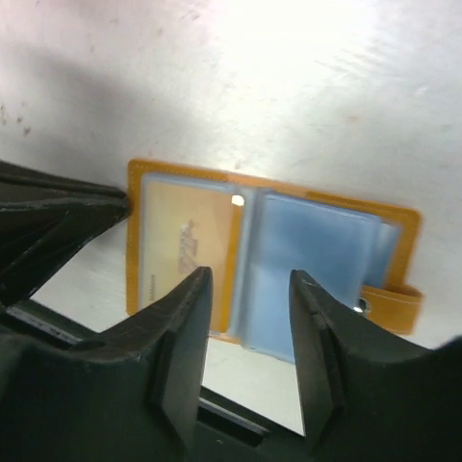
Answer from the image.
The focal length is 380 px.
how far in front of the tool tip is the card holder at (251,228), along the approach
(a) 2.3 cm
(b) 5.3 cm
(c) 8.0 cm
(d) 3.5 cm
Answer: b
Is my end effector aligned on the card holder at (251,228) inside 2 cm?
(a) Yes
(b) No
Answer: b
